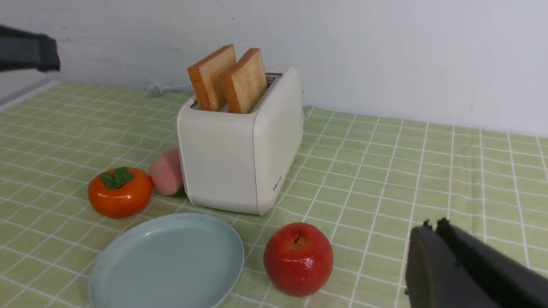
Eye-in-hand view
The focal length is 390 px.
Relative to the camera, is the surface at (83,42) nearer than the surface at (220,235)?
no
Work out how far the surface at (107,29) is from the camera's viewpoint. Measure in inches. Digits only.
38.4
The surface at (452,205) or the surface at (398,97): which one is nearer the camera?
surface at (452,205)
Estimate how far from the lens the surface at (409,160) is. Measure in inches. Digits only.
26.7
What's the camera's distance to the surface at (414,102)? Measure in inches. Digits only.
30.6
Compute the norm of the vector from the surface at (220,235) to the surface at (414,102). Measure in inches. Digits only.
18.8
